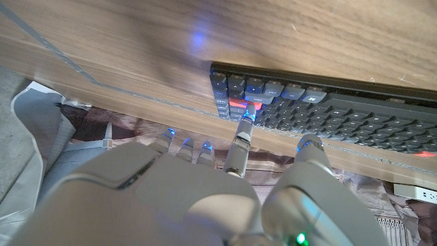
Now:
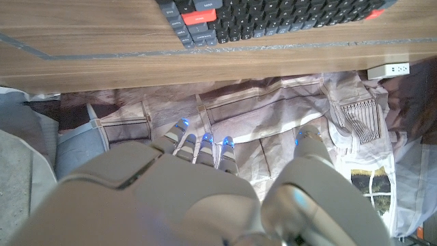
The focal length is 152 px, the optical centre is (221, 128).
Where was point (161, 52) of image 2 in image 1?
[195, 109]
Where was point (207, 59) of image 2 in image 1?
[234, 126]
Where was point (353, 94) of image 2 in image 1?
[376, 205]
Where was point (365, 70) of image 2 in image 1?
[391, 183]
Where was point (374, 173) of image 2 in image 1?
out of view
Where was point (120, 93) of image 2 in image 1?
[142, 123]
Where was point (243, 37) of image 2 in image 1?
[279, 128]
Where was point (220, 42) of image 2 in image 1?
[255, 124]
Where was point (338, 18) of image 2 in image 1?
[383, 145]
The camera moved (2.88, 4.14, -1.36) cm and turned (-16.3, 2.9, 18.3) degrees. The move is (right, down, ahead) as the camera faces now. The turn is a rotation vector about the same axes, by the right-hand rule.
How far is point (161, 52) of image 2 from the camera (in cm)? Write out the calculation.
Same point in image 1: (195, 109)
Lens distortion: small, but non-square pixels can throw off triangulation
Depth by eye ~ 30.5 cm
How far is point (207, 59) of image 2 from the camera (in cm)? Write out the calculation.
Same point in image 1: (234, 126)
Lens distortion: small, but non-square pixels can throw off triangulation
Depth by eye ~ 37.4 cm
